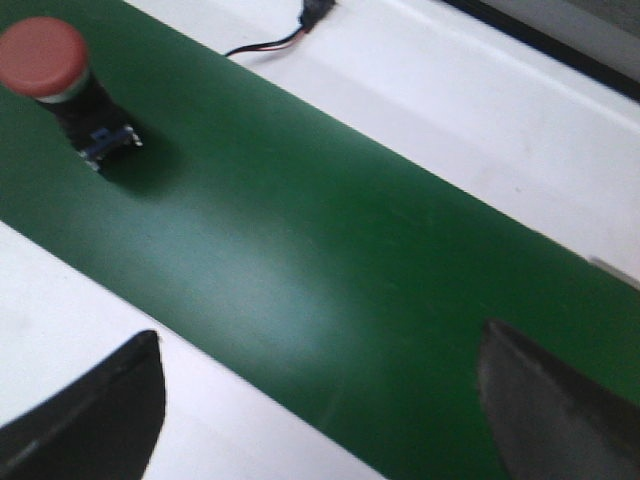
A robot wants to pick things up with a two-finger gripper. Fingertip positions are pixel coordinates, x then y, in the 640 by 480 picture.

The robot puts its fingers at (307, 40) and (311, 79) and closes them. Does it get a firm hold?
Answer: No

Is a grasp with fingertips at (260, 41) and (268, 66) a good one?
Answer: Yes

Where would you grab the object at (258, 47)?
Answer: [[262, 38], [275, 66]]

